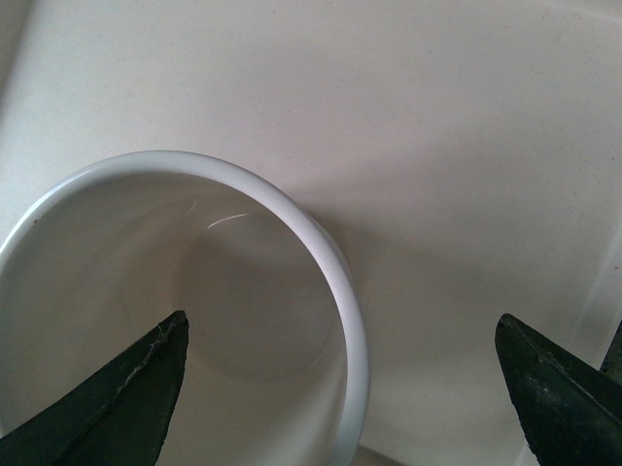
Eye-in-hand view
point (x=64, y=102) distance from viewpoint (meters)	0.182
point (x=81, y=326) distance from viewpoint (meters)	0.114
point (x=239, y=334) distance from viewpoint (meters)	0.168
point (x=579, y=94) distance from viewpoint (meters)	0.152
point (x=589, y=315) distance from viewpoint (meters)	0.150
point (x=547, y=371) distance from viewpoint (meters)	0.080
